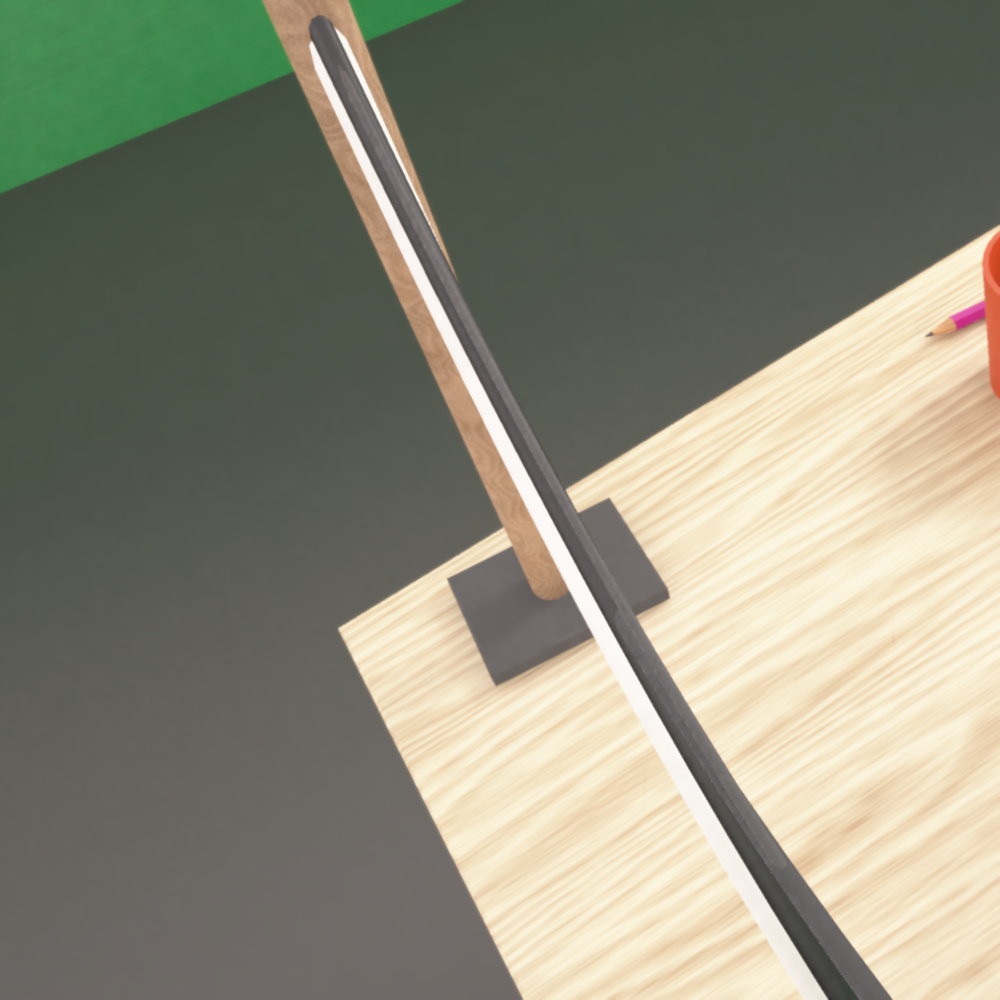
When you look at this photo, can you tell me which of the two, the point at [161, 230] or the point at [528, 639], is positioned farther away from the camera that took it?
Answer:
the point at [161, 230]
i need the depth for the point at [74, 16]
Answer:
roughly 2.53 m
Depth of the point at [174, 297] from the viewer?
Answer:
roughly 2.27 m
Which sits closer to the camera, the point at [462, 610] or the point at [113, 454], in this frame?
Answer:
the point at [462, 610]
So how far away from us is the point at [593, 302] in this picture?
Answer:
roughly 1.89 m
I'd like to know the distance between the point at [161, 230] and the point at [113, 454].
Answer:
roughly 0.74 m
